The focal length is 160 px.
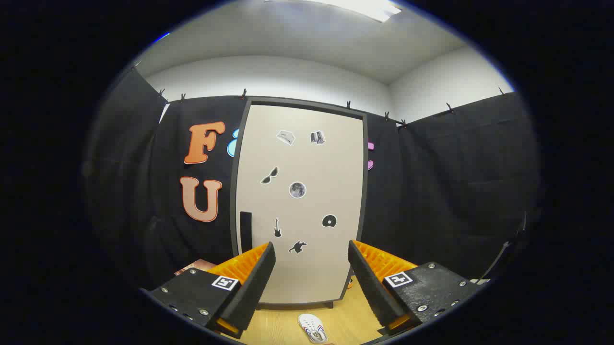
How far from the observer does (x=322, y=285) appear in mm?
406

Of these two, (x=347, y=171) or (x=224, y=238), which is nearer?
(x=347, y=171)

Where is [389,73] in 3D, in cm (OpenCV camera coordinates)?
(100.9, -156.7, 138.1)

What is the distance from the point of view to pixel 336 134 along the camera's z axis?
1.422ft

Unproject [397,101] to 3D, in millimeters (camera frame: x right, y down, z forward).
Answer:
(1018, -1043, 1425)

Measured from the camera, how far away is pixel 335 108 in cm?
43.7

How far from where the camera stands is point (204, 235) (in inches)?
30.16

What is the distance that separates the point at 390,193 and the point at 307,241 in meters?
0.943

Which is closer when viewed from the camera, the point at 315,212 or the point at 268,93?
the point at 315,212

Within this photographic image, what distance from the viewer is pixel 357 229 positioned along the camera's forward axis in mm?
429

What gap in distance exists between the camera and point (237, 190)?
1.237 feet

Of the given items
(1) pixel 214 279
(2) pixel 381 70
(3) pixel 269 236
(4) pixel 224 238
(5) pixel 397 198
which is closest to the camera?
(1) pixel 214 279

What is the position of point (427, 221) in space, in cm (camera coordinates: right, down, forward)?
(76.4, 32.3, 78.7)

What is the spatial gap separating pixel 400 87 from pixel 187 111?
2185mm

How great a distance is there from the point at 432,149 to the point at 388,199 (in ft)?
1.801

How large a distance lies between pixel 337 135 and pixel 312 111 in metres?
0.110

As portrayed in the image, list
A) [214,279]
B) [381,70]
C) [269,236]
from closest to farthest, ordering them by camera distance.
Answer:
[214,279]
[269,236]
[381,70]

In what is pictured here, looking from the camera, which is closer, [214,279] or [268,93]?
[214,279]

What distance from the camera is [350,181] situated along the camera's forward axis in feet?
1.421

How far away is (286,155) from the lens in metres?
0.403

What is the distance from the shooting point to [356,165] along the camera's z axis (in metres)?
0.439

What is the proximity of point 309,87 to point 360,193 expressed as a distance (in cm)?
142.1

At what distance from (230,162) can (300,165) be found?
2.095 feet
